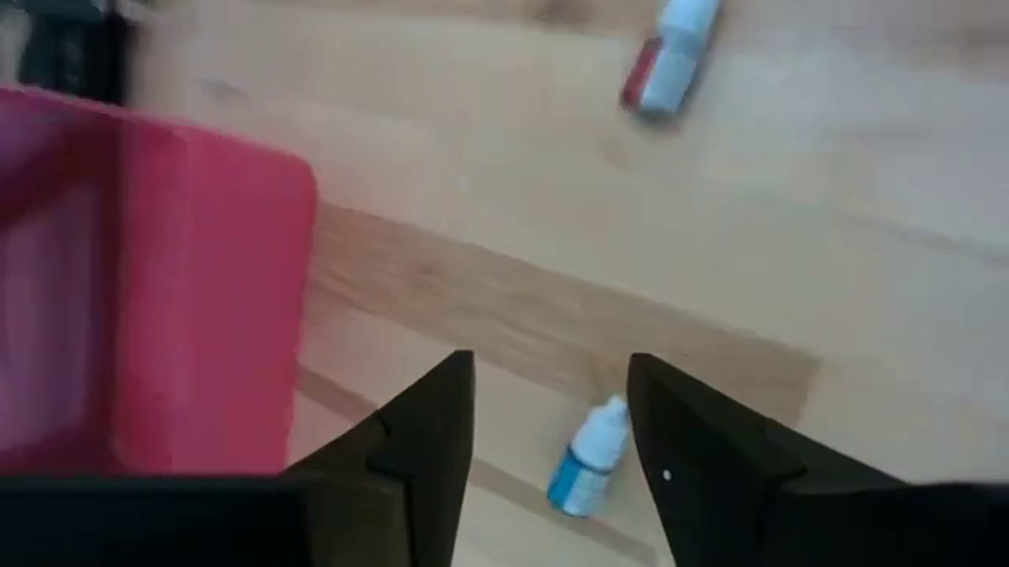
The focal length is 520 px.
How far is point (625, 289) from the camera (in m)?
0.190
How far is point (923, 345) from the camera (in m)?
0.150
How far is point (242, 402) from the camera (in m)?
0.255
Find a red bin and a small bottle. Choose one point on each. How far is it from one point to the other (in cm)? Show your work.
Red bin: at (160, 211), depth ≈ 31.0 cm
Small bottle: at (579, 481), depth ≈ 18.7 cm
Gap in the image plane ≈ 26.4 cm
Depth gap = 31.0 - 18.7 = 12.3 cm
Total distance = √(gap in the image plane² + depth gap²) = √(26.4² + 12.3²) = 29.1 cm
